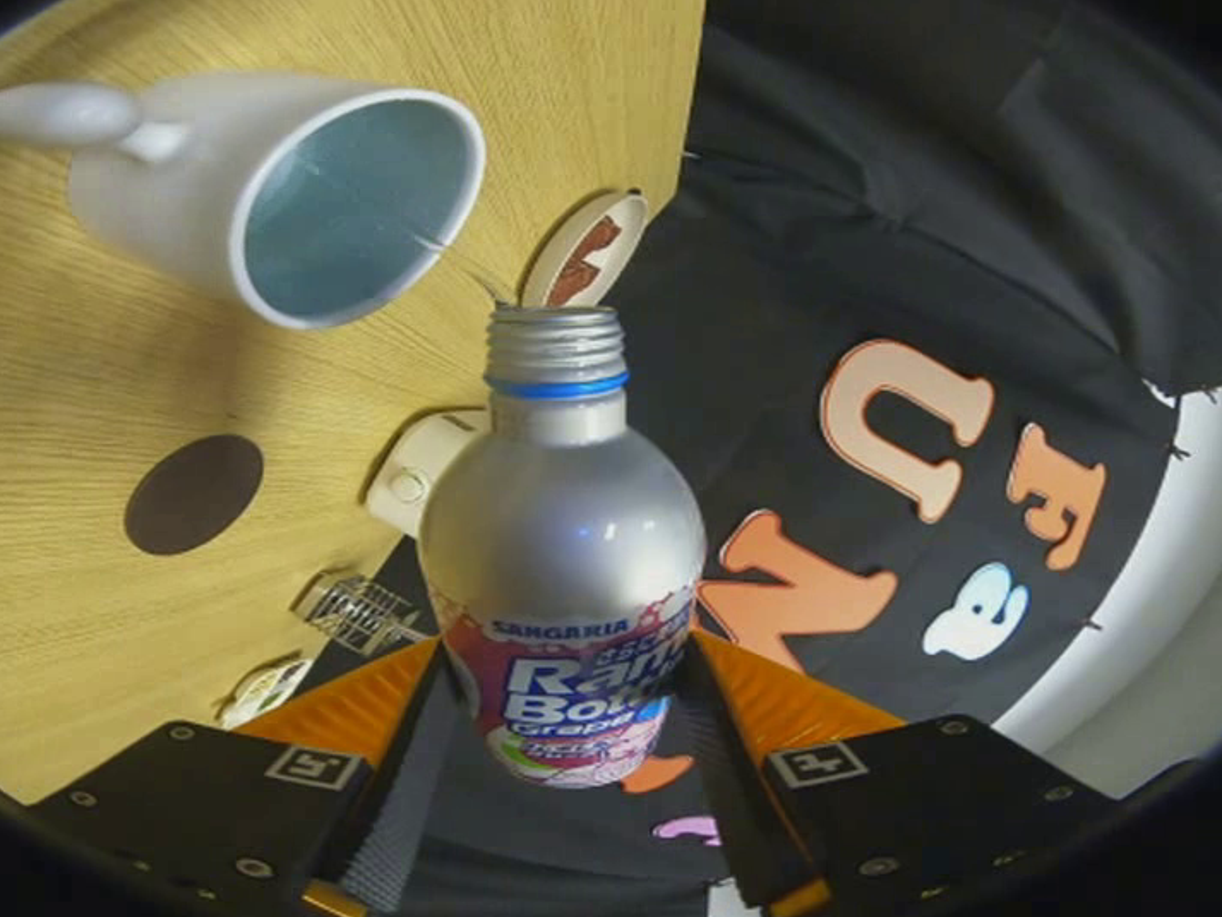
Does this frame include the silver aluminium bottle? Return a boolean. true
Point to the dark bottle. dark bottle not found
